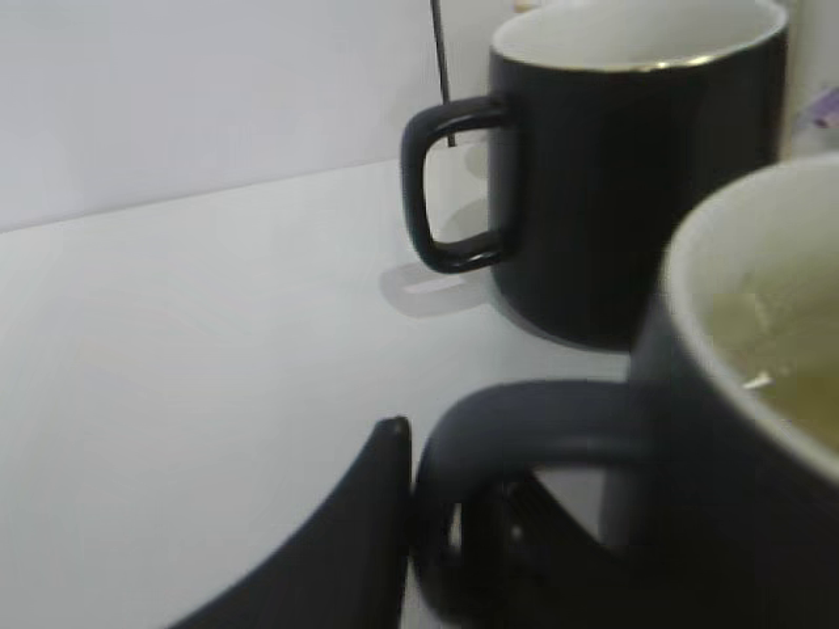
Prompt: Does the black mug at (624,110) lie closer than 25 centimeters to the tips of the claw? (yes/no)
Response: Yes

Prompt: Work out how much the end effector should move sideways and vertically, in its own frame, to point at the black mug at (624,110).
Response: 4.7 centimeters to the right, 6.1 centimeters up

